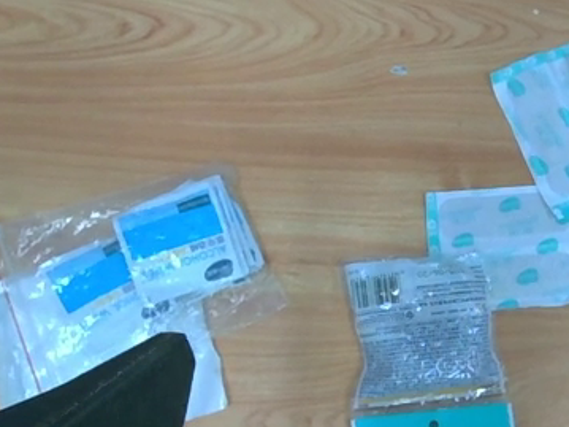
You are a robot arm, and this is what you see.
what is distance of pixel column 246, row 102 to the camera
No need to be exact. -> About 37 centimetres from the camera.
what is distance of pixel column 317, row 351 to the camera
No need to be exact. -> About 34 centimetres from the camera.
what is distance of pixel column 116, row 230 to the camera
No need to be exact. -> About 34 centimetres from the camera.
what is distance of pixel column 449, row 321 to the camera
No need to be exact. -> About 33 centimetres from the camera.
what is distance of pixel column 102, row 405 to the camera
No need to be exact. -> About 11 centimetres from the camera.
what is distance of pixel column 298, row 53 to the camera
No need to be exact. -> About 37 centimetres from the camera.
